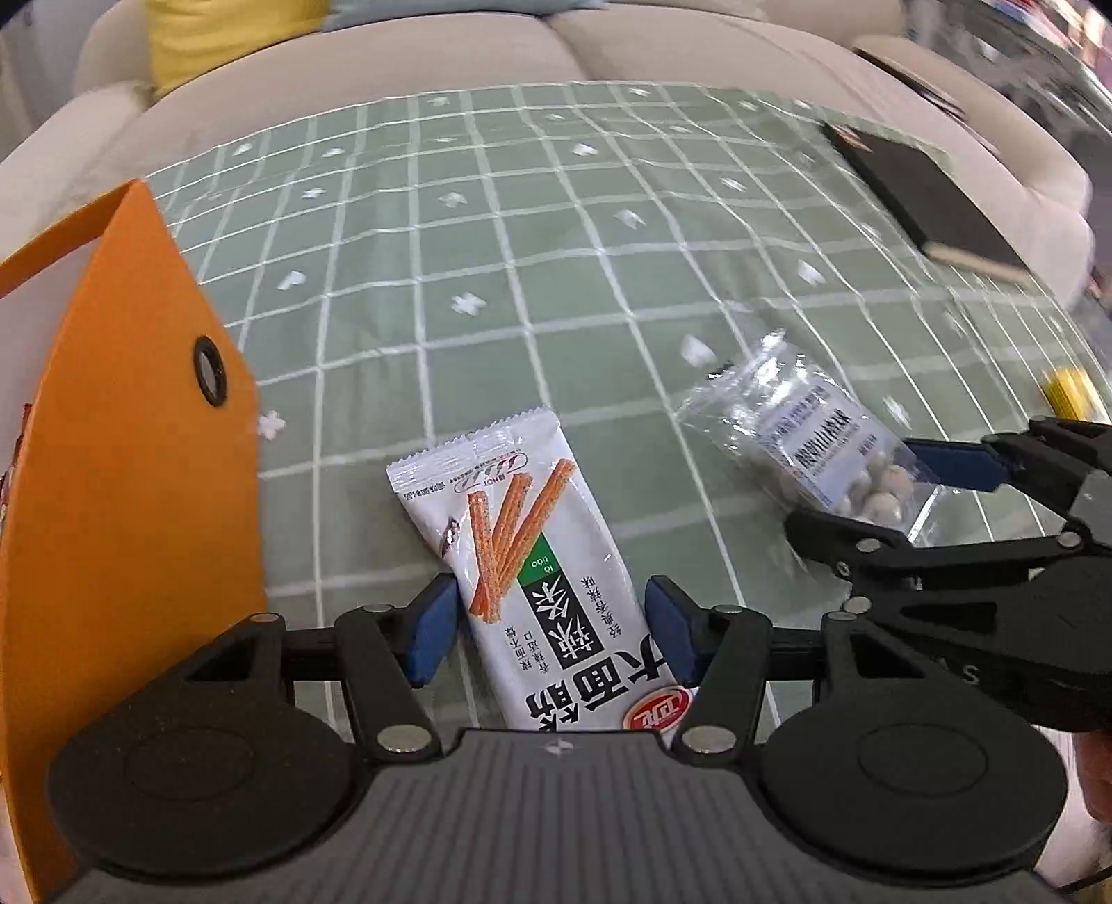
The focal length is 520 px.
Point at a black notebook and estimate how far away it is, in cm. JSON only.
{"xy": [944, 224], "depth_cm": 29.9}
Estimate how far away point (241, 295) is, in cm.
24.0
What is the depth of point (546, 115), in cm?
35.7
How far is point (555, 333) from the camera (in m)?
0.226
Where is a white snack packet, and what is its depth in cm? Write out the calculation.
Position in the image: (500, 500)
Opposite edges: (469, 613), (615, 545)
Apparent size = √((615 − 469)² + (613 − 545)²) = 161 px
Real size ≈ 4.6 cm
Depth = focal length × real size ÷ apparent size = 520 × 4.6 ÷ 161 = 14.9 cm
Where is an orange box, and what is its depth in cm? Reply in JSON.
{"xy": [129, 541], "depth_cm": 8.8}
